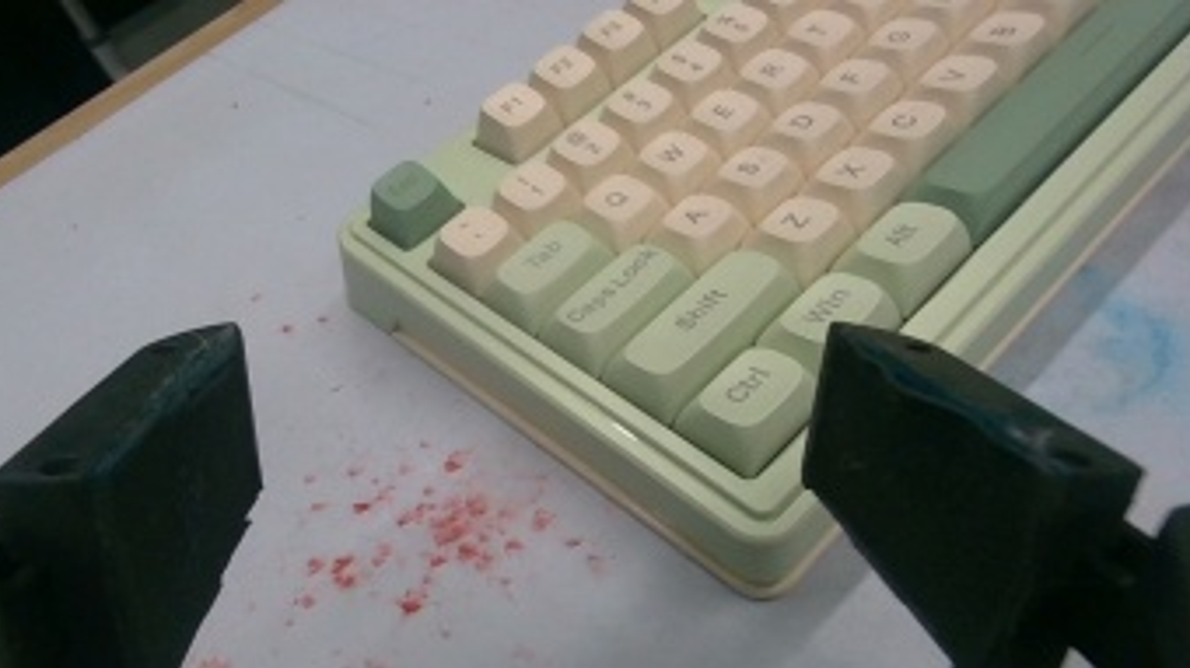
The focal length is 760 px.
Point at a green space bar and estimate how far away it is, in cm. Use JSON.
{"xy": [1002, 159], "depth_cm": 15.3}
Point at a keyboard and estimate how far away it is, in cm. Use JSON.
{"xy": [757, 169], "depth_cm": 16.8}
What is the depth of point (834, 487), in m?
0.097
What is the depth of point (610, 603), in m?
0.150
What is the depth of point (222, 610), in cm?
17.5
